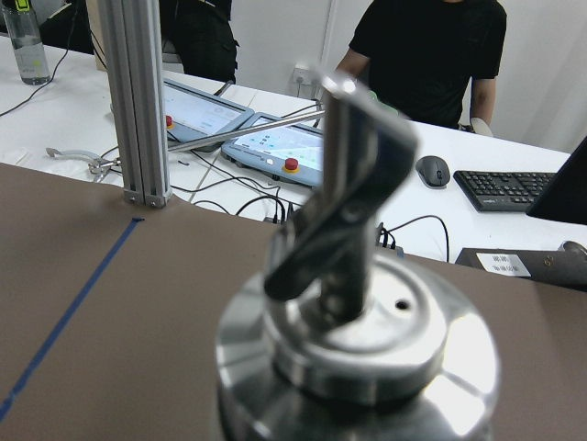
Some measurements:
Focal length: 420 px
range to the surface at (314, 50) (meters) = 2.355
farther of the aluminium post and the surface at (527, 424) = aluminium post
